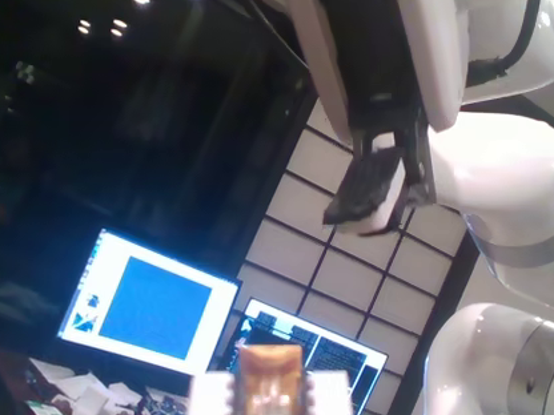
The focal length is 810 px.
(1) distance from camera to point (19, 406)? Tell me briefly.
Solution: I'd estimate 172 cm.
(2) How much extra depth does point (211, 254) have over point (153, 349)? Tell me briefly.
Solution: Depth difference is 72 cm.
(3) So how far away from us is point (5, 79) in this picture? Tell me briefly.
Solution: Estimated at 260 cm.
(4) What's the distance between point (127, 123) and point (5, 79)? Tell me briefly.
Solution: About 42 cm apart.
